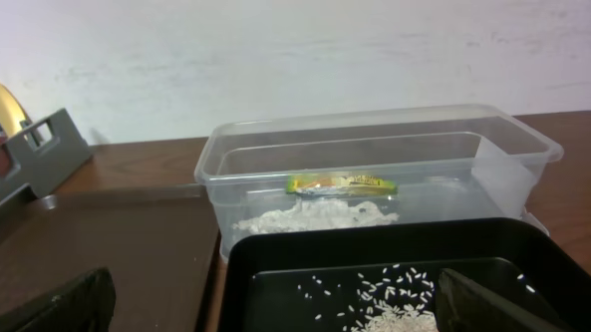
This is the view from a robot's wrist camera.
The lateral correction needed for the black tray located at x=496, y=248 is to the right.
Counting only the direction the gripper points, the black tray located at x=496, y=248 is ahead of the jaw tips by 7.0 inches.
